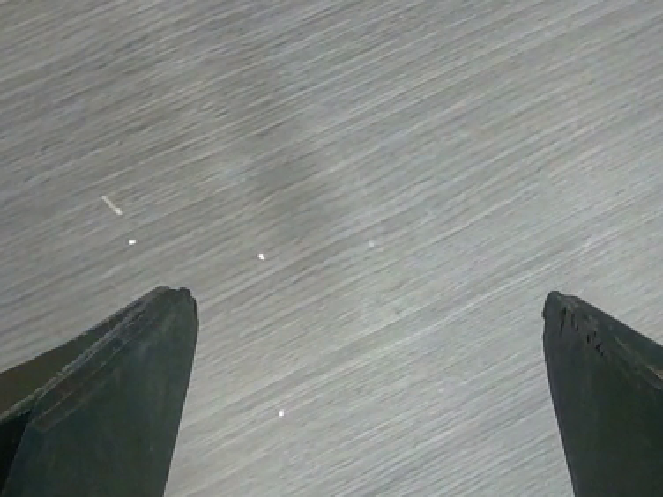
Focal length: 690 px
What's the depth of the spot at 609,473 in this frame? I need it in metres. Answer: Around 0.105 metres
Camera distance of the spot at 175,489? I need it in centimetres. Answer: Around 32.1 centimetres
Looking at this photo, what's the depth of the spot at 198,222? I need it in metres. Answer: Around 0.307 metres
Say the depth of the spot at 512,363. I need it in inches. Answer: Around 13.1 inches
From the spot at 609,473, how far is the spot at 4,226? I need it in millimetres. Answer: Around 267 millimetres
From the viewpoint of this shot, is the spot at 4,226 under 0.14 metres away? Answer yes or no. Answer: No
